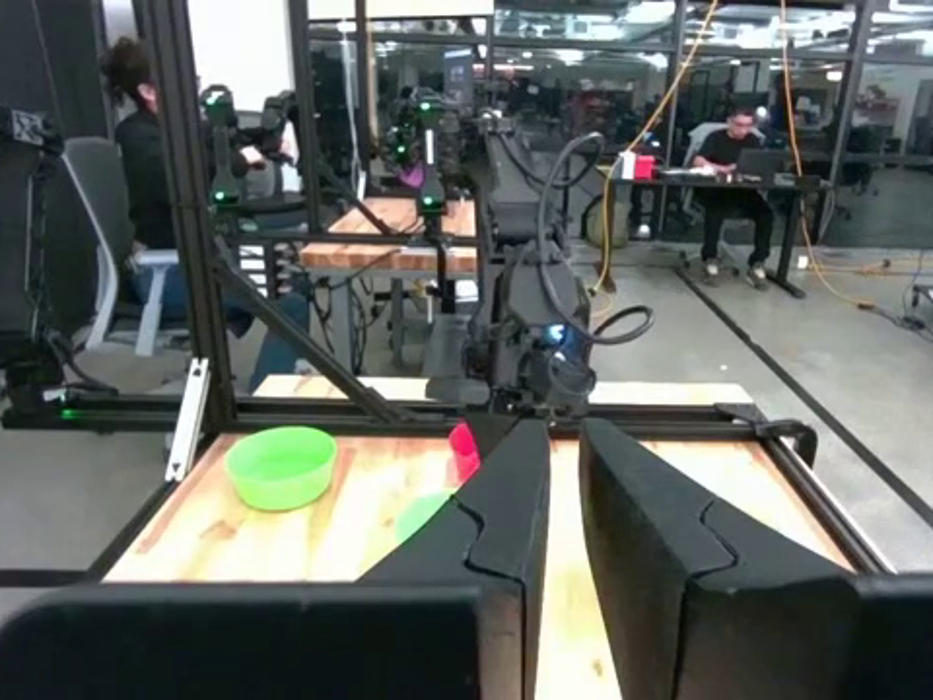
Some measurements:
Question: distance from camera to the green bowl at (278, 463)?
[1] 127.3 centimetres [2] 71.9 centimetres [3] 225.5 centimetres
Answer: [2]

Question: I'd like to know the width of the green bowl at (278, 463).
[1] 11.6 centimetres [2] 20.9 centimetres
Answer: [1]

